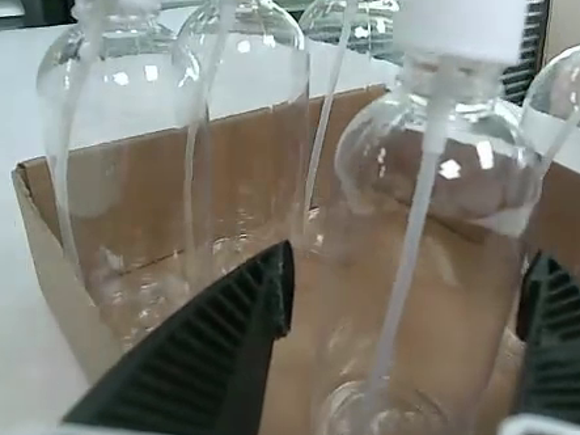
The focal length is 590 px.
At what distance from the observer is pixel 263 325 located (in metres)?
0.11

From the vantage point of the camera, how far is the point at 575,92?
0.15 meters

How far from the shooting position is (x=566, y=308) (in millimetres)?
101

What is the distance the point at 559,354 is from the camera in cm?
9.0

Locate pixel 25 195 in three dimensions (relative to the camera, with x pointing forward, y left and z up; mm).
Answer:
(172, 73, 6)

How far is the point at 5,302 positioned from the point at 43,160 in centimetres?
5.7

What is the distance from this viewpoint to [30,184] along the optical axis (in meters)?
0.18

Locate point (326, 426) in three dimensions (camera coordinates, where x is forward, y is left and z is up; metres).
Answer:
(0.161, -0.010, -0.055)

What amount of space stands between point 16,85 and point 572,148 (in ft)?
1.03

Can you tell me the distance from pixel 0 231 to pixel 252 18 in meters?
0.13

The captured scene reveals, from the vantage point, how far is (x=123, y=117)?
5.56 inches

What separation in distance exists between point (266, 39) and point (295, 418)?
11.1 centimetres

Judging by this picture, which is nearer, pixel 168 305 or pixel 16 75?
pixel 168 305

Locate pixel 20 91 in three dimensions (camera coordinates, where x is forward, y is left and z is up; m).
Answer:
(0.353, 0.155, 0.073)

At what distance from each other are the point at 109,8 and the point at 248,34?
0.05m

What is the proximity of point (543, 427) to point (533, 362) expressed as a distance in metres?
0.02

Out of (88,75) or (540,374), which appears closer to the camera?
(540,374)

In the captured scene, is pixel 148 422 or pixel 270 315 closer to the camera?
pixel 148 422

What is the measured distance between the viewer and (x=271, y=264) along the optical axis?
124 millimetres

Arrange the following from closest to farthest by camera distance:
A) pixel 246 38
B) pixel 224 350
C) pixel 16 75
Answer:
pixel 224 350
pixel 246 38
pixel 16 75

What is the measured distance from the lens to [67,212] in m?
0.15

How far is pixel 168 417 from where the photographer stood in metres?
0.09

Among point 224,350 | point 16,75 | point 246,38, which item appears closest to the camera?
point 224,350
